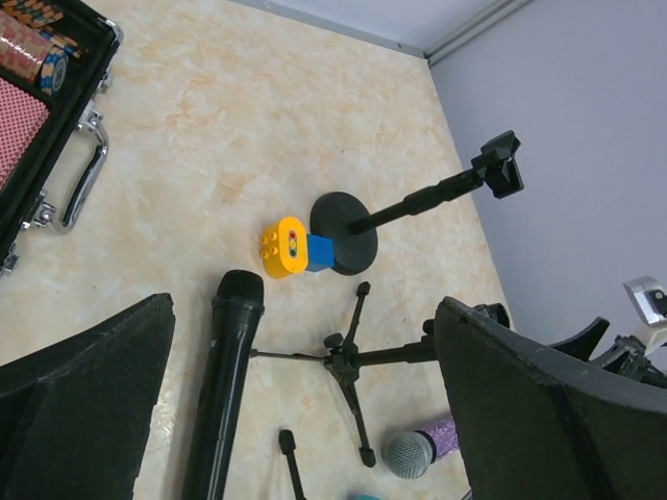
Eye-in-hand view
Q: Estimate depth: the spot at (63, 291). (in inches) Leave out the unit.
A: 13
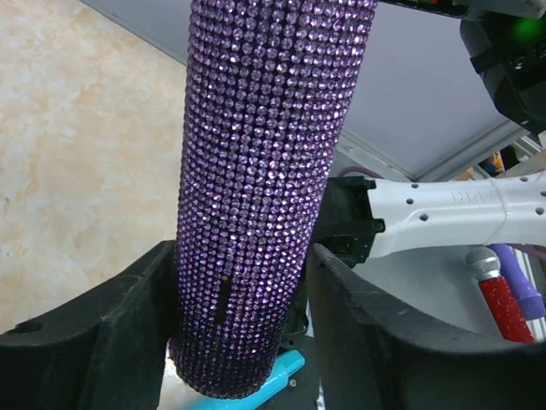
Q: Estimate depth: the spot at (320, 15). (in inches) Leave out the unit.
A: 3
